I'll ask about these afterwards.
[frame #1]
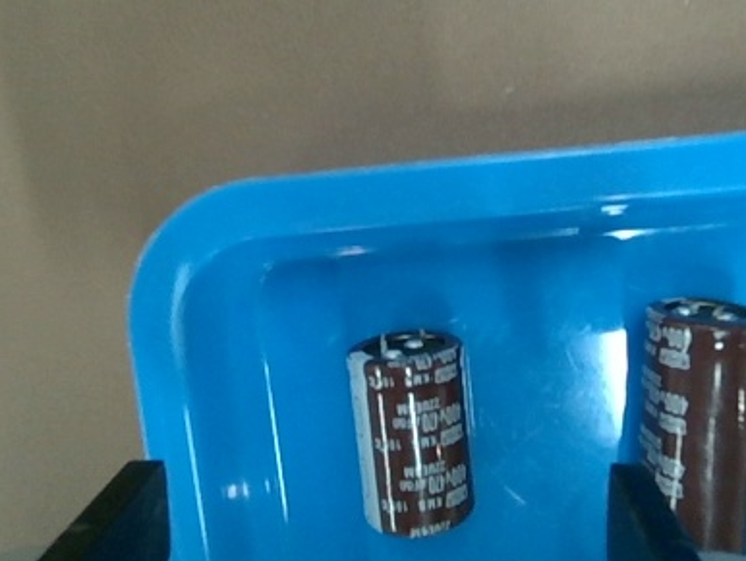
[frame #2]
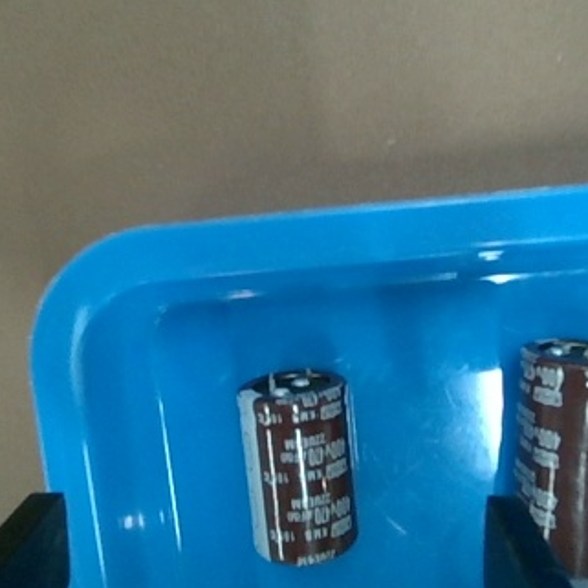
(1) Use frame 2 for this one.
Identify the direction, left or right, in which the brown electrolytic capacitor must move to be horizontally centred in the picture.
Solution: left
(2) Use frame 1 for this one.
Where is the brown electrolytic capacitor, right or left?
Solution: right
